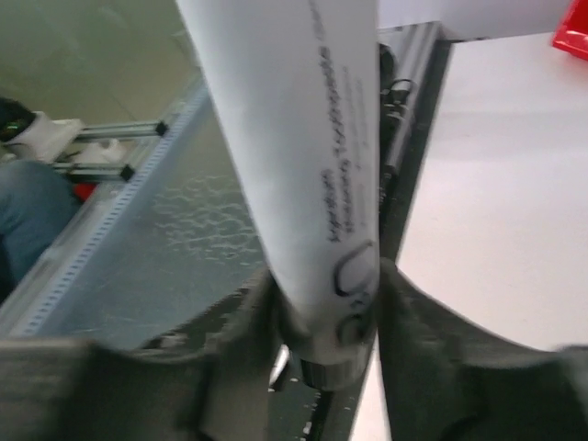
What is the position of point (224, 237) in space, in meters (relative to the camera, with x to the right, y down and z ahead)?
(-0.097, 0.024, 0.576)

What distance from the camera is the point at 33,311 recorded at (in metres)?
0.652

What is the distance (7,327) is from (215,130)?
46.1cm

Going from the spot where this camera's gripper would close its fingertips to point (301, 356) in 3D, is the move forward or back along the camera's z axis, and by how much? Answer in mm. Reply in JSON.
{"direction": "back", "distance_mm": 31}

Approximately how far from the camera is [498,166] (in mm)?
465

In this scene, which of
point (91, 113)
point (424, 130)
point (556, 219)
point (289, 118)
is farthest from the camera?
point (91, 113)

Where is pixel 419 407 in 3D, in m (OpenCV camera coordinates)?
(0.023, 0.034, 0.069)

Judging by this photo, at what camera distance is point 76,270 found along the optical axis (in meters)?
0.672

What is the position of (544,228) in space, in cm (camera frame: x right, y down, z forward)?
(26.5, 0.8, 39.3)

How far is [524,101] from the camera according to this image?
511 millimetres

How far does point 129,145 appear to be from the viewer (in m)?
0.870

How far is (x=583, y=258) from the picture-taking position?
35.8 cm

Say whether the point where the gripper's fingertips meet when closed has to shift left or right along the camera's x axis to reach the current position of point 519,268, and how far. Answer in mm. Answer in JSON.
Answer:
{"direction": "right", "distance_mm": 215}

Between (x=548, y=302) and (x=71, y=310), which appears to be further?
(x=71, y=310)

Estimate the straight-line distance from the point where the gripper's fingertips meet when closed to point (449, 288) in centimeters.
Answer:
29.5

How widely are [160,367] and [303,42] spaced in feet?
0.174

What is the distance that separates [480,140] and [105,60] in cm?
143.0

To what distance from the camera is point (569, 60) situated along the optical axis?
52.4cm

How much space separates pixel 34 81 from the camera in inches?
58.34

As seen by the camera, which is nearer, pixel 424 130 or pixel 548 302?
pixel 548 302

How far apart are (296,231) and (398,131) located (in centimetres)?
51.7

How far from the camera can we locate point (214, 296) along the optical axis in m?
0.516

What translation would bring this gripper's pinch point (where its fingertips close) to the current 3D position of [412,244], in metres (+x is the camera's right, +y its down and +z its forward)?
(0.124, 0.011, 0.300)

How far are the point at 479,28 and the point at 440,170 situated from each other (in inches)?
14.36

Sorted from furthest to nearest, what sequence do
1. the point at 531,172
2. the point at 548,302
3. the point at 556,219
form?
the point at 531,172 > the point at 556,219 > the point at 548,302

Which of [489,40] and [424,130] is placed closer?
[424,130]
